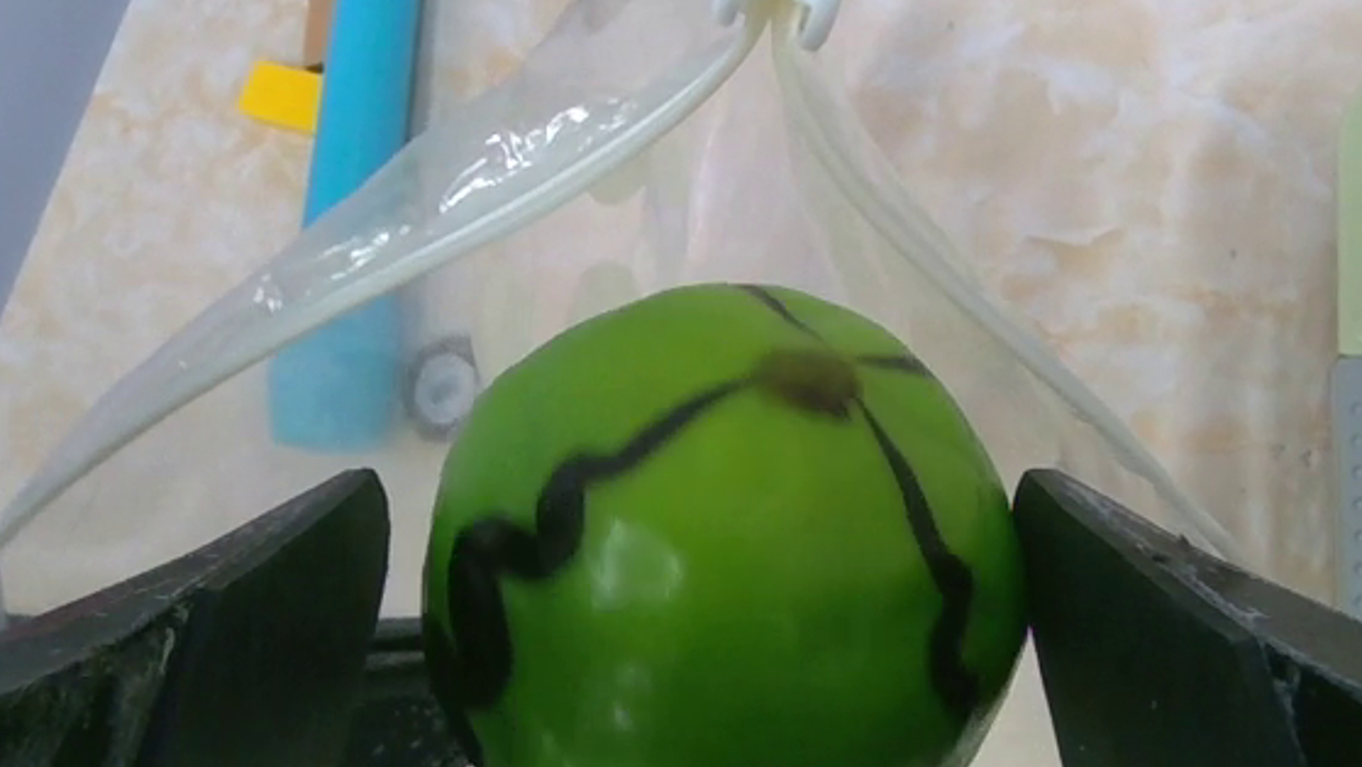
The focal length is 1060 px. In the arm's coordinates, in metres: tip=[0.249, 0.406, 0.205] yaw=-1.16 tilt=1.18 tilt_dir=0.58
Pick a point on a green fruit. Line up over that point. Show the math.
Green fruit: pixel (723, 560)
Going straight down, the gripper lands at: (700, 492)
Error right in the image ~ 0.017 m
Error up in the image ~ -0.013 m
Image right, in the arm's axes = (cos(yaw), sin(yaw)) = (cos(-1.16), sin(-1.16)) = (0.399, -0.917)
Image up, in the arm's axes = (-sin(yaw), cos(yaw)) = (0.917, 0.399)
Move = error right * image right + error up * image up = 0.017 * (0.399, -0.917) + (-0.013) * (0.917, 0.399) = (-0.005, -0.021) m
Goal = tip + move = (0.249, 0.406) + (-0.005, -0.021) = (0.244, 0.385) m
Length of the move = sqrt((-0.005)**2 + (-0.021)**2) = 0.022 m
Lined up before moving (within 0.02 m)? 0.022 >= 0.02, so no
